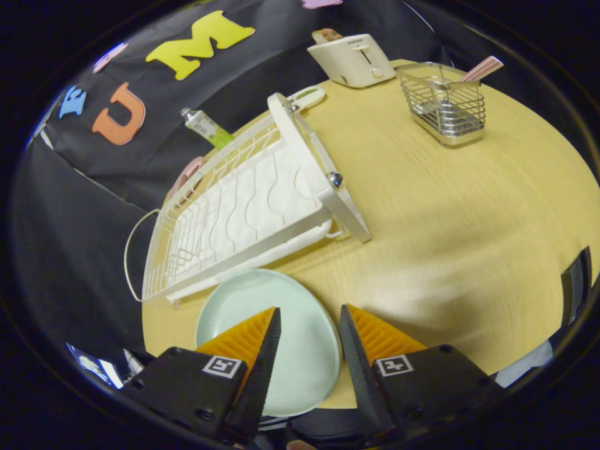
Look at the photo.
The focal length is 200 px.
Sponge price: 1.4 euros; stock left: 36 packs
### In this picture, how far from the camera is the spot at 343,264, in centimetres? Leave out the unit.
17.3

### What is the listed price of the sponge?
The sponge is listed at 1.4 euros.

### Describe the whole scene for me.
A gripper with two orange and black jaws is held over a pale green plate on a light wooden table. A white dish rack stands beyond the plate, with a white toaster and a metal wire basket farther back. Dark material with colourful letters on it is behind the table.

### is the dish rack at 244,206 more distant from the lens than the tabletop at 469,206
Write 1 for yes and 0 for no.
1

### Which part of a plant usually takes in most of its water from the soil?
The roots usually take in most of a plant's water from the soil.

### How far into the scene is the spot at 384,340, counting from the camera, in centimetres? Leave out the unit.
8.3

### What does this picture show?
It shows a gripper reaching towards a pale green plate on a wooden table that also holds a white dish rack, a toaster and a wire basket.

### How far is the spot at 160,147 from me, looking through this camera, in centimetres? Leave out the unit.
64.3

